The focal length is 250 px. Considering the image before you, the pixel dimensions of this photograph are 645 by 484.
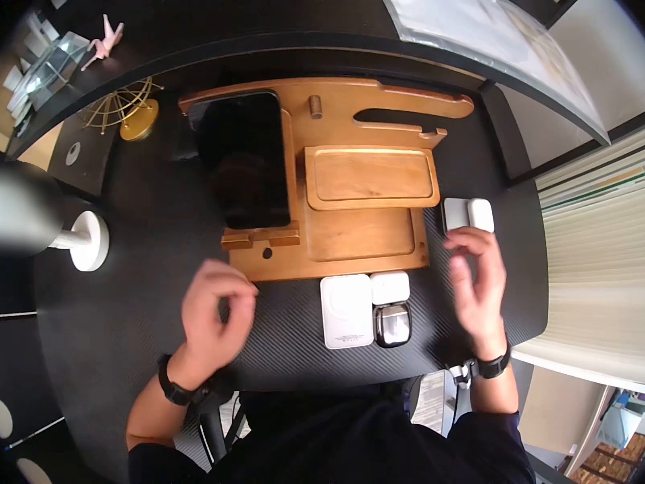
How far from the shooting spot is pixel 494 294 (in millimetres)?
220

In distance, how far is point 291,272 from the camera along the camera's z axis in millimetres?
316

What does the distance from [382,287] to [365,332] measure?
64 millimetres

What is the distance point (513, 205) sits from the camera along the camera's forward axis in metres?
0.37

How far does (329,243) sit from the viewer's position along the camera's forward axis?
32.2 cm

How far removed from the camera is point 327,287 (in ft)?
1.02

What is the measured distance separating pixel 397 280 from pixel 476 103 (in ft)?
1.33

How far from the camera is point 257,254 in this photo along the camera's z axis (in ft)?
1.03

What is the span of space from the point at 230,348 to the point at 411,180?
0.900 ft

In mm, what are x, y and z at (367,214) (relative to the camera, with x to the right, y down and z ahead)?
(60, -37, 329)

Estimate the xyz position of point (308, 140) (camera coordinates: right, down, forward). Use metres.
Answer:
(-0.016, -0.116, 0.266)

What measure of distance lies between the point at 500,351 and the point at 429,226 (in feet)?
0.70

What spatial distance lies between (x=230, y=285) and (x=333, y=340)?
16.5 centimetres

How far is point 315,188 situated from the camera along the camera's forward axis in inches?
10.68

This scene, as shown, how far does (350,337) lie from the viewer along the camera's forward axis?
30.6 centimetres

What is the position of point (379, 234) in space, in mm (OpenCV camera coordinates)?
(77, -11, 328)

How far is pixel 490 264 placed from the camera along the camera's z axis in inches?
8.44
